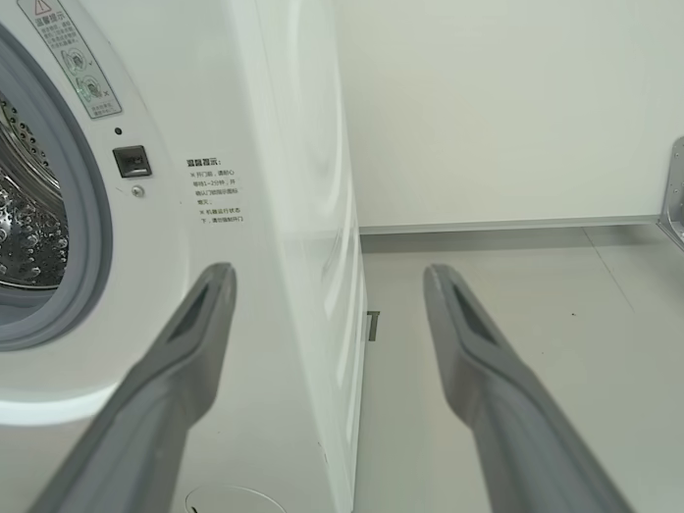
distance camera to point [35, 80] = 10.6 in
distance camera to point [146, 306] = 14.2 in
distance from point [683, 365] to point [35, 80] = 32.7 in
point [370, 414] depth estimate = 26.5 in
